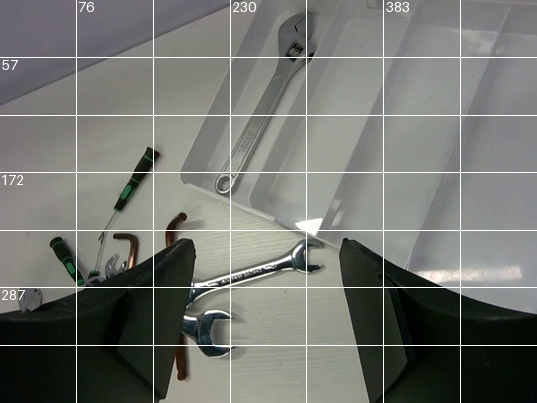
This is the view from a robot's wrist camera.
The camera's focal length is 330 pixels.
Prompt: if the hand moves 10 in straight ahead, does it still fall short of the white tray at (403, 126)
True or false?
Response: false

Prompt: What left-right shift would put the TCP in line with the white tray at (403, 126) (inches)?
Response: Something like 5.4 in right.

